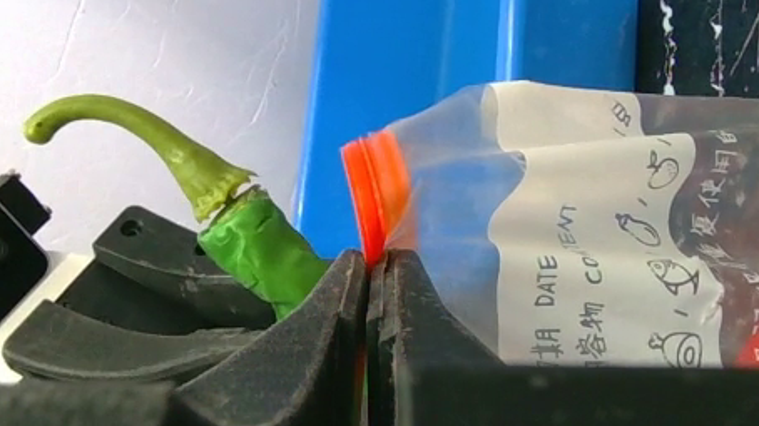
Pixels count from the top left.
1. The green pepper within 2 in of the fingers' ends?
yes
